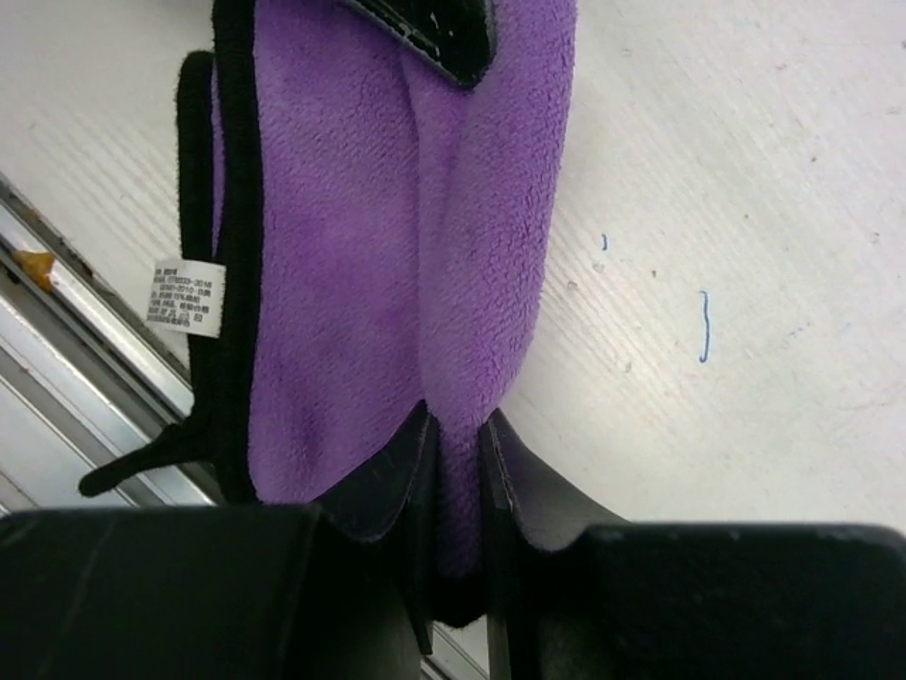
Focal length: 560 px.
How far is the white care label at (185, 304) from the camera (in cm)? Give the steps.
Physical size ≈ 2.1 cm
Edges: (181, 331), (193, 261)
Size in the image = √((193 - 181)² + (331 - 261)²) = 71 px
Distance = focal length × physical size / size in the image = 560 × 2.1 / 71 = 16.6 cm
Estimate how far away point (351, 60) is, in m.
0.159
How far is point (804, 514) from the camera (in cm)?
19.3
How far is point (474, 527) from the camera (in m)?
0.120
